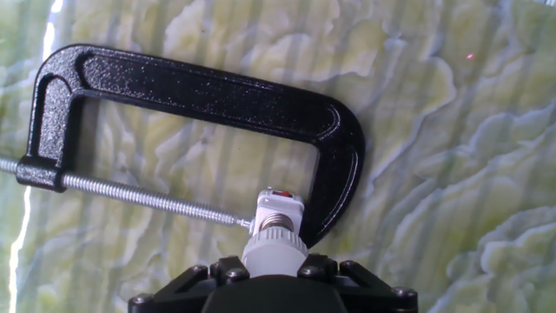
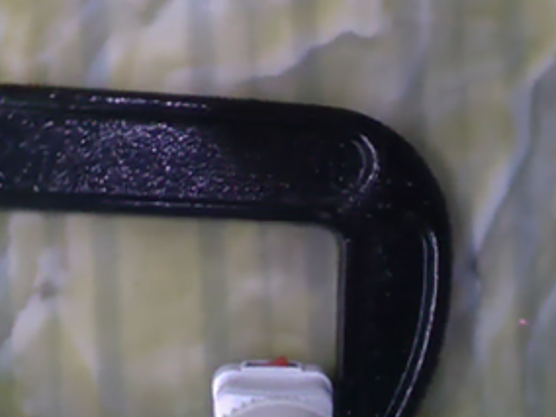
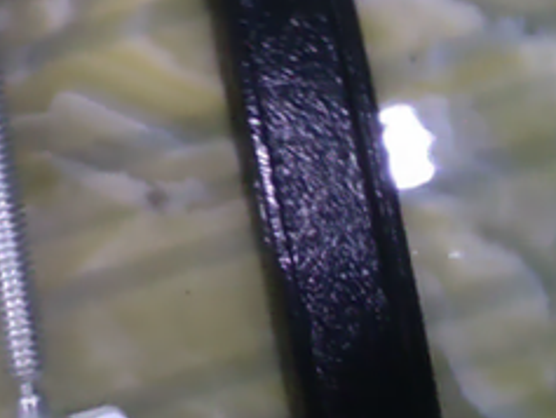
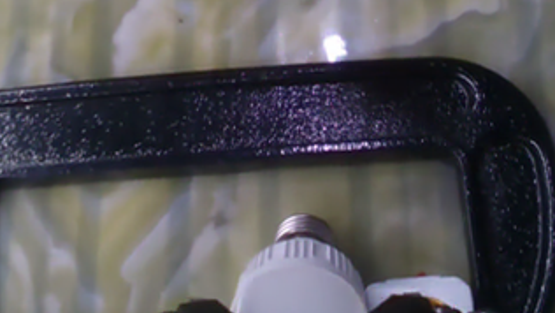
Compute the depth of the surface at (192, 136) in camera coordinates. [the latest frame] Approximately 0.348m
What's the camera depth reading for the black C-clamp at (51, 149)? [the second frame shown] Approximately 0.316m
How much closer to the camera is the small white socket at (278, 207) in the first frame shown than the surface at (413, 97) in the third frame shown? 0.051m
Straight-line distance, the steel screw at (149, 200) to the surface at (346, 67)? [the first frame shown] Approximately 0.211m
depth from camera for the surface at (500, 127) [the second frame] Approximately 0.338m
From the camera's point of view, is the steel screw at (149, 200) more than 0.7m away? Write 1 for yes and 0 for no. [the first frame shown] 0
